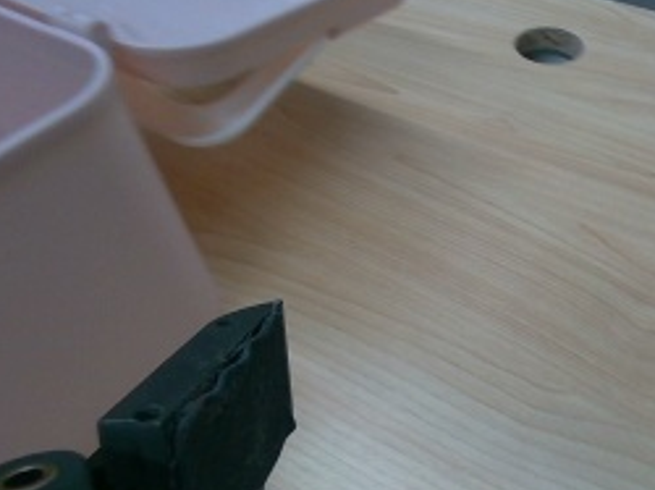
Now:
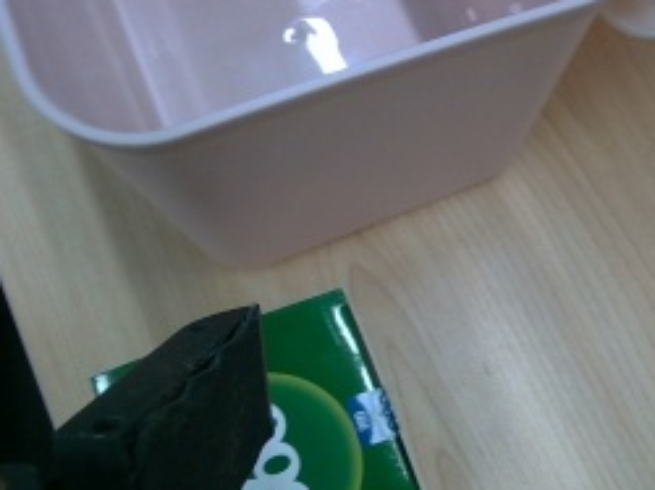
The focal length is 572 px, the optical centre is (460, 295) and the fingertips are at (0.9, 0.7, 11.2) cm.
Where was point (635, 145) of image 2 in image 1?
[335, 239]
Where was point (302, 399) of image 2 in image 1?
out of view
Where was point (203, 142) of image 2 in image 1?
out of view
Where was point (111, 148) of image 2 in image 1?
out of view
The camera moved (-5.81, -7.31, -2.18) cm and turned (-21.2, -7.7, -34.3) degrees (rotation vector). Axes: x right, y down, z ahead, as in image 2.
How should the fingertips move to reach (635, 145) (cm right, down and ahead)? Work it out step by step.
Match in image 1: (335, 239)
Lens distortion: small
Without the rotation = (335, 239) rotated by (21.2, 7.7, 34.3) degrees = (525, -26)
Disparity in y = -26 - 145 = -171 px
Pixels from centre = -26 - 295 = -321 px
Depth = (focal length * move down - pixels from centre * move ahead) / disparity = (572 * (-7.31) - (-321) * (-2.18)) / (-171) = (-4181.32 - 699.78) / (-171) = -4881.1 / (-171) = 28.5 cm
Right of the camera = (x - centre x) * depth / focal length = (635 - 460) * 28.5 / 572 = 8.7 cm
Down from the camera = (y - centre y) * depth / focal length = (145 - 295) * 28.5 / 572 = -7.5 cm
Offset = (right, down, depth) - fingertips = (8.7, -7.5, 28.5) - (0.9, 0.7, 11.2) = (7.8, -8.2, 17.3) cm
Between the fingers? no
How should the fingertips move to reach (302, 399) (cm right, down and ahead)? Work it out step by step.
Match in image 1: out of view, so can't triangulate
Depth: about 16.5 cm
Right of the camera = (x - centre x) * depth / focal length = (302 - 460) * 16.5 / 572 = -4.6 cm
Down from the camera = (y - centre y) * depth / focal length = (399 - 295) * 16.5 / 572 = 3.0 cm
Offset = (right, down, depth) - fingertips = (-4.6, 3.0, 16.5) - (0.9, 0.7, 11.2) = (-5.5, 2.3, 5.3) cm
Between the fingers? no
